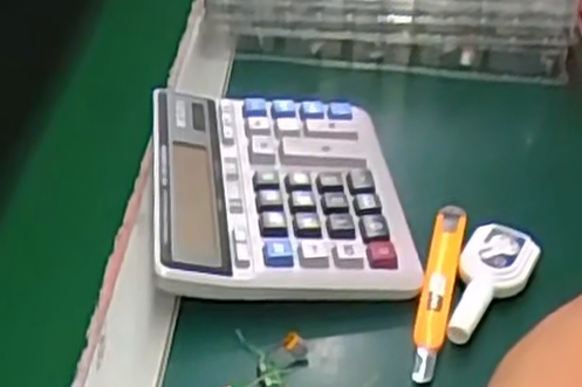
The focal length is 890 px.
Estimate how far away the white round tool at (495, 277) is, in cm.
51.7
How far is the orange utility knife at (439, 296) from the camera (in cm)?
53.2
